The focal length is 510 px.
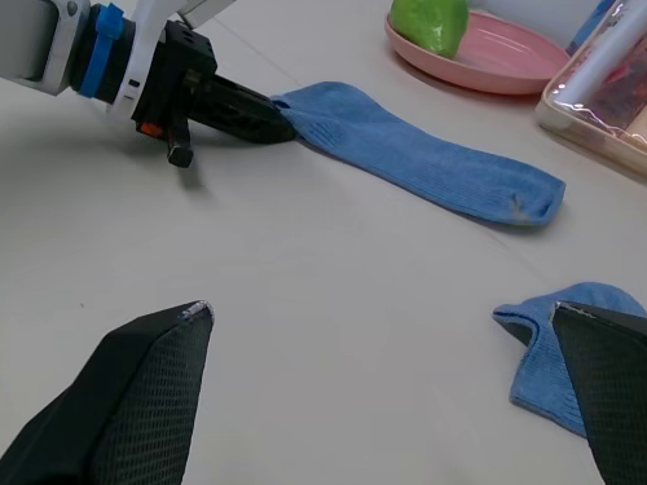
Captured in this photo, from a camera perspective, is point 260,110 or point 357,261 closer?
point 357,261

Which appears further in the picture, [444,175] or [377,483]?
[444,175]

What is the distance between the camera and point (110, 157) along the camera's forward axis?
300mm

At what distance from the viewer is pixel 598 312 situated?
0.294 ft

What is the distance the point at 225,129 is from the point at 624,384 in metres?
0.29

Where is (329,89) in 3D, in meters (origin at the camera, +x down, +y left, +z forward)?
(-0.119, -0.004, 0.400)

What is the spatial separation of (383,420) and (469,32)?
20.03 inches

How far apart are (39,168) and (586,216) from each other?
344mm

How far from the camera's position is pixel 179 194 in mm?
285

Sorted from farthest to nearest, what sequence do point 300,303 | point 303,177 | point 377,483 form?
point 303,177 > point 300,303 > point 377,483

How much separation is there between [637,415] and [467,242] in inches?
9.09

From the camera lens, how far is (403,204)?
1.040 feet

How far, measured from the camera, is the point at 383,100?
427 mm

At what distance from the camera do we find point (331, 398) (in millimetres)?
200

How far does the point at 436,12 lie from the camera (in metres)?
0.46

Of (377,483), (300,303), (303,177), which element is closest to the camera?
(377,483)

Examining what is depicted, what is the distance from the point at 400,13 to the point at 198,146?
0.27m

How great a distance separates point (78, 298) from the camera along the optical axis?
0.22m

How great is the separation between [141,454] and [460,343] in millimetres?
189

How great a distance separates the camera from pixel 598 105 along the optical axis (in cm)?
40.6

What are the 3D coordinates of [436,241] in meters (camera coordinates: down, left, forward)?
(0.000, -0.066, 0.293)

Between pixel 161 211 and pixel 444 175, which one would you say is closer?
pixel 161 211

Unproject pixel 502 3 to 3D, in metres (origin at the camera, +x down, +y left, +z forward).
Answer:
(-0.332, -0.249, 0.700)
